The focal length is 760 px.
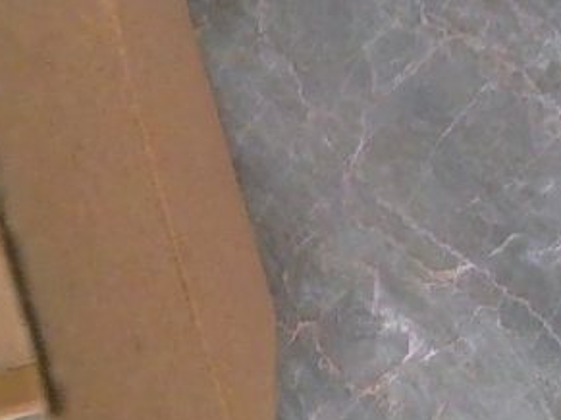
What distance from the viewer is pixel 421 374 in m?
0.259

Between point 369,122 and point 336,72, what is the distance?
2.1 centimetres

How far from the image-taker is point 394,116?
0.263 m

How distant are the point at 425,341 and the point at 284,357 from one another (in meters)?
0.049

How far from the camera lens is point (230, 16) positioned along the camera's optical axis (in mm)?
264

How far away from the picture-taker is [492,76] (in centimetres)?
26.4

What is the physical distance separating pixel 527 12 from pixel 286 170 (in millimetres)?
100

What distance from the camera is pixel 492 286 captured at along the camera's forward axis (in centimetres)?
26.0

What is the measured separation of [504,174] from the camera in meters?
0.262

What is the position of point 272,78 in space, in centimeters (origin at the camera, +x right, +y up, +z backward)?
(-0.3, 4.5, -26.3)

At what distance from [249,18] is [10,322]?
0.431 ft

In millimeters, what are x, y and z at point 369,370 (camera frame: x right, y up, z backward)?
(30, -56, -259)

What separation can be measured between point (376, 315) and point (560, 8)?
0.123 m

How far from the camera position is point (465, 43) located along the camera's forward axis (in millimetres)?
264

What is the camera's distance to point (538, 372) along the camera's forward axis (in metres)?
0.259

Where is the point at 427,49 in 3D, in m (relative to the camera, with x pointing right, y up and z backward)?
(0.050, 0.055, -0.264)

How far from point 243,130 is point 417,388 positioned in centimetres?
10.7

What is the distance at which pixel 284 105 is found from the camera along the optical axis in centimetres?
26.3
